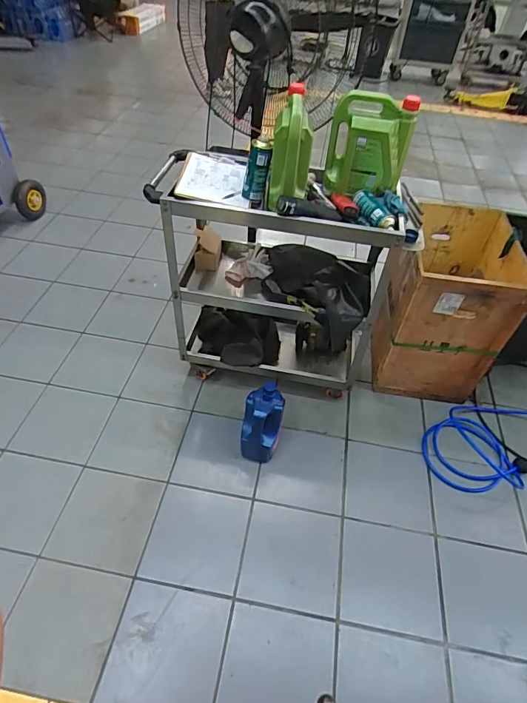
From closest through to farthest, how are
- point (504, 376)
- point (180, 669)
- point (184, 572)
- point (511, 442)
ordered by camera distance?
point (180, 669) → point (184, 572) → point (511, 442) → point (504, 376)

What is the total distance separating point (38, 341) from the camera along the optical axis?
1963 millimetres

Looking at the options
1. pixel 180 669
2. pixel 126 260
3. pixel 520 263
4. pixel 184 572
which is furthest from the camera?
pixel 126 260

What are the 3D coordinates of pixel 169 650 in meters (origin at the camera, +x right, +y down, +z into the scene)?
(-0.265, 0.845, 1.187)

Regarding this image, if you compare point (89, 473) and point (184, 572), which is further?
point (89, 473)

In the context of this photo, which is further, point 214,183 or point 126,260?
point 126,260

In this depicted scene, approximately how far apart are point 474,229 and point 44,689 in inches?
84.06

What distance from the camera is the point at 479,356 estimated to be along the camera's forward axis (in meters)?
1.62

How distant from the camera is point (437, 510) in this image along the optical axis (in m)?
1.53

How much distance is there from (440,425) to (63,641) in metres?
1.51

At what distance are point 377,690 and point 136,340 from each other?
5.110 feet

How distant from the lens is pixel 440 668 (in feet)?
3.98

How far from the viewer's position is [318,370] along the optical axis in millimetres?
1751

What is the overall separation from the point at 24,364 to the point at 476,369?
191.7cm

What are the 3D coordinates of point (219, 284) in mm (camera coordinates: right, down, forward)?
(-171, -259, 1625)

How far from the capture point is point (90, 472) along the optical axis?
5.006ft

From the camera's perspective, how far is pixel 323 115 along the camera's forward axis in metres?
1.51

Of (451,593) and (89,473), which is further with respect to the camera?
(89,473)

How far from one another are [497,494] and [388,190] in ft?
3.87

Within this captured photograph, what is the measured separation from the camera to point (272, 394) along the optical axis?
147.9cm

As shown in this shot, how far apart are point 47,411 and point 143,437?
0.41 metres

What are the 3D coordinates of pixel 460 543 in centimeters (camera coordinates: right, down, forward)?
(68.4, 66.6, 145.5)

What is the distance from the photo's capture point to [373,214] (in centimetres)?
121.1
